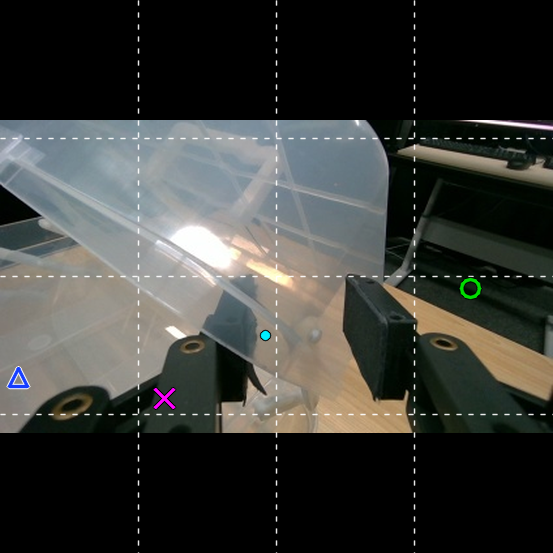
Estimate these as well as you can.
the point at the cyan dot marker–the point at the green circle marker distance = 196.3 cm
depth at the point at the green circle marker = 166.8 cm
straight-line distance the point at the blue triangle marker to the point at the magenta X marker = 37.7 cm
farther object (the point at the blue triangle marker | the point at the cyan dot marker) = the point at the blue triangle marker
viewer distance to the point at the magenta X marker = 5.5 cm
